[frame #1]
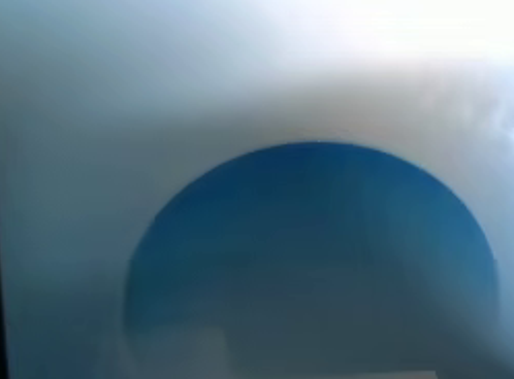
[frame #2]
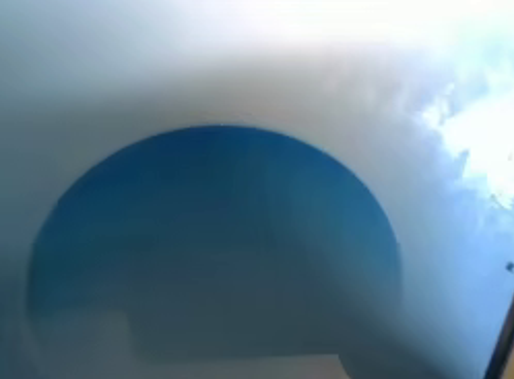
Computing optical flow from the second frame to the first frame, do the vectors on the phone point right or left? right
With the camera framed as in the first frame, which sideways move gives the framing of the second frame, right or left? right
